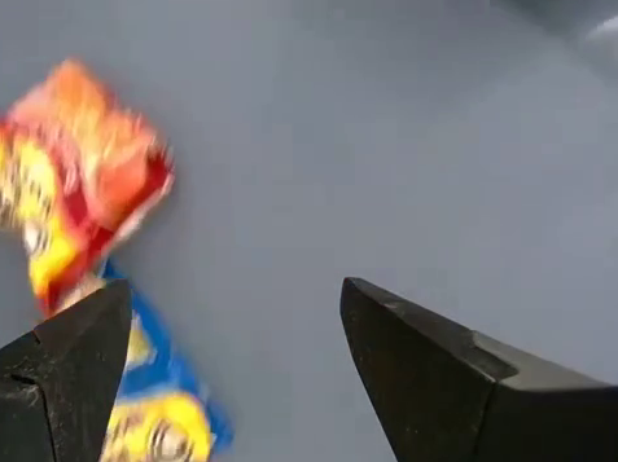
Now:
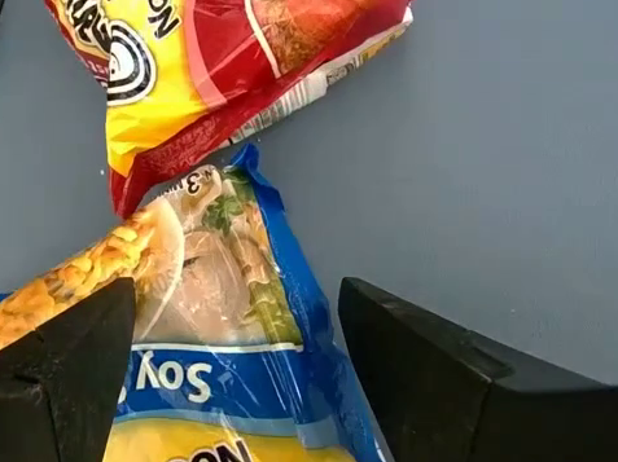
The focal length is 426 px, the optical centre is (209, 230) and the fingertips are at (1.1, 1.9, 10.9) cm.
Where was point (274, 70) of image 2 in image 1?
[107, 227]
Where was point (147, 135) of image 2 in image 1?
[52, 271]
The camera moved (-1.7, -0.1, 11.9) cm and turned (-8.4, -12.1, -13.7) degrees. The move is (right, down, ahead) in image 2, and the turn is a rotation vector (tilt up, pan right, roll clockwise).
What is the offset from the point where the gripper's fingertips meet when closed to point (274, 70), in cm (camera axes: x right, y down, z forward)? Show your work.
In image 1: (107, 227)
Lens distortion: small
Without the rotation = (107, 227) rotated by (8.4, 12.1, 13.7) degrees = (208, 152)
Disparity in y = 152 - 70 = 82 px
Pixels from centre = 152 - 230 = -78 px
Depth = (focal length * move down - pixels from centre * move ahead) / disparity = (426 * (-0.1) - (-78) * 11.9) / 82 = (-42.6 - (-928.2)) / 82 = 885.6 / 82 = 10.8 cm
Right of the camera = (x - centre x) * depth / focal length = (274 - 209) * 10.8 / 426 = 1.6 cm
Down from the camera = (y - centre y) * depth / focal length = (70 - 230) * 10.8 / 426 = -4.1 cm
Offset = (right, down, depth) - fingertips = (1.6, -4.1, 10.8) - (1.1, 1.9, 10.9) = (0.5, -6.0, -0.1) cm
Is that point where the fingertips would close? no
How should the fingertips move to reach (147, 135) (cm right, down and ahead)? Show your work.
In image 1: (52, 271)
Lens distortion: small
Without the rotation = (52, 271) rotated by (8.4, 12.1, 13.7) degrees = (150, 182)
Disparity in y = 182 - 135 = 47 px
Pixels from centre = 182 - 230 = -48 px
Depth = (focal length * move down - pixels from centre * move ahead) / disparity = (426 * (-0.1) - (-48) * 11.9) / 47 = (-42.6 - (-571.2)) / 47 = 528.6 / 47 = 11.2 cm
Right of the camera = (x - centre x) * depth / focal length = (147 - 209) * 11.2 / 426 = -1.6 cm
Down from the camera = (y - centre y) * depth / focal length = (135 - 230) * 11.2 / 426 = -2.5 cm
Offset = (right, down, depth) - fingertips = (-1.6, -2.5, 11.2) - (1.1, 1.9, 10.9) = (-2.7, -4.4, 0.3) cm
Is that point where the fingertips would close? no
